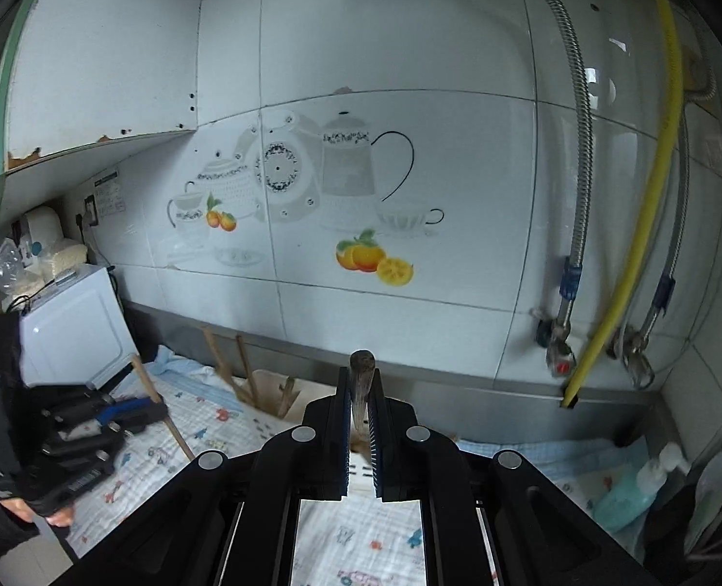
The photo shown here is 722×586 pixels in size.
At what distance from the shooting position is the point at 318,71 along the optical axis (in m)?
0.281

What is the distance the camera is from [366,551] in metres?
0.260

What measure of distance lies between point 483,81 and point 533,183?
122 millimetres

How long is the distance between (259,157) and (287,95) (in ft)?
0.303

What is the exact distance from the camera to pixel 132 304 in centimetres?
61.9

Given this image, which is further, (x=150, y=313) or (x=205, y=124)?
(x=150, y=313)

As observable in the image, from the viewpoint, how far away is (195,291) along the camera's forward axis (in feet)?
1.667

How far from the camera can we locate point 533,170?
261mm

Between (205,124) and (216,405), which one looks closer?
(205,124)

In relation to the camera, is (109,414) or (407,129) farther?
(407,129)

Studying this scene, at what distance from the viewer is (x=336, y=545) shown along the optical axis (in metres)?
0.269

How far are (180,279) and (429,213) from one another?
47.5cm

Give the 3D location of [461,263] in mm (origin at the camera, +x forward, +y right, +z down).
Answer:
(334, 117, -35)

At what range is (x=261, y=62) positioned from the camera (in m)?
0.289

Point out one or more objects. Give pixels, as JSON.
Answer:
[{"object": "holder", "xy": [271, 394]}, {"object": "white appliance", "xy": [72, 326]}]

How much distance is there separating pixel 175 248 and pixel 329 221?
1.076 feet

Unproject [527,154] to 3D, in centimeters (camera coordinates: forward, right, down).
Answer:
(25.6, 17.6, -14.8)

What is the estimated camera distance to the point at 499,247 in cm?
31.1
